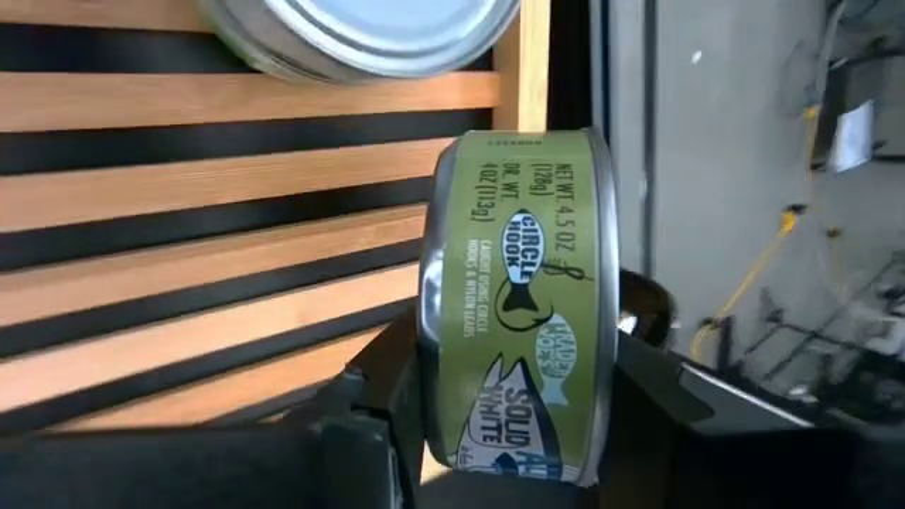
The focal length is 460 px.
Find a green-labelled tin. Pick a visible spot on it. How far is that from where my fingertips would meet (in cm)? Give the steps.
Where the fingertips would meet: pixel (493, 331), depth ≈ 10.9 cm
Green-labelled tin: pixel (519, 260), depth ≈ 8.3 cm
Ahead = object depth - fingertip depth = 8.3 - 10.9 = -2.6 cm
Right of the fingertips ≈ 0.2 cm
Down from the fingertips ≈ -1.7 cm
Total distance = √(ahead² + right² + down²) = √((-2.6)² + 0.2² + (-1.7)²) = 3.1 cm
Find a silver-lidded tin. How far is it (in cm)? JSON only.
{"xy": [341, 41], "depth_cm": 10.1}
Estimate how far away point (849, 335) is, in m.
3.256
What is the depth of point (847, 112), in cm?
217.0
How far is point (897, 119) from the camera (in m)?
2.453
